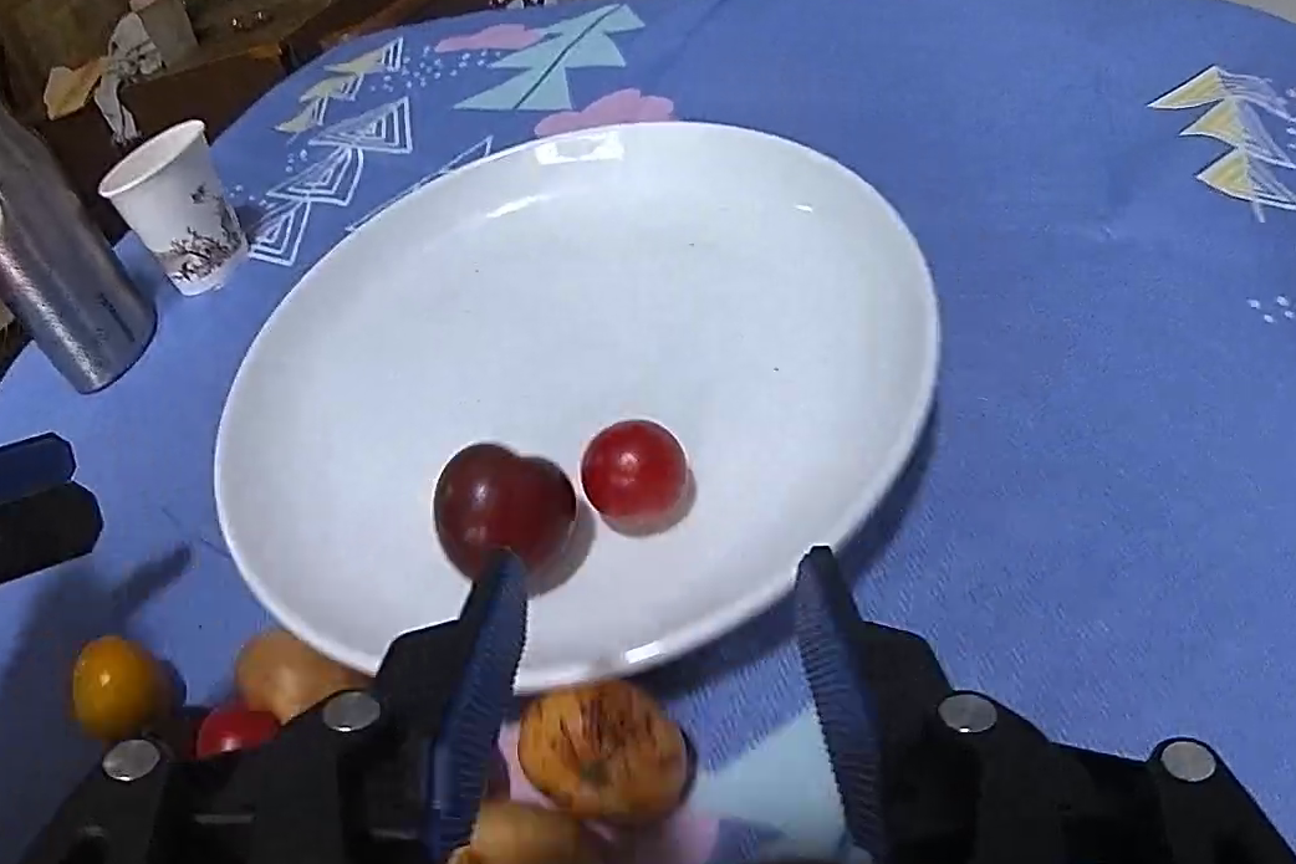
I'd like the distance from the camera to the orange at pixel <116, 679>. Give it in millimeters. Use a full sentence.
The orange at pixel <116, 679> is at a depth of 192 millimeters.
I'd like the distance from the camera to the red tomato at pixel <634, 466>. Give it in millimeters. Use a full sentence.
The red tomato at pixel <634, 466> is at a depth of 215 millimeters.
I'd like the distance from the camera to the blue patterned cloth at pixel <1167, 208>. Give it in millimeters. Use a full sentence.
The blue patterned cloth at pixel <1167, 208> is at a depth of 285 millimeters.
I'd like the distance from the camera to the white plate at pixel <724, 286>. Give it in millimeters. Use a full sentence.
The white plate at pixel <724, 286> is at a depth of 294 millimeters.
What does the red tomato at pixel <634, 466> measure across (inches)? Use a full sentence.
To grasp the red tomato at pixel <634, 466>, the gripper must open about 1.2 inches.
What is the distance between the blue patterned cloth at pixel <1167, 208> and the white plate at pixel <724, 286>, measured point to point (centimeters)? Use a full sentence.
The segment joining the blue patterned cloth at pixel <1167, 208> and the white plate at pixel <724, 286> has a length of 20.7 centimeters.
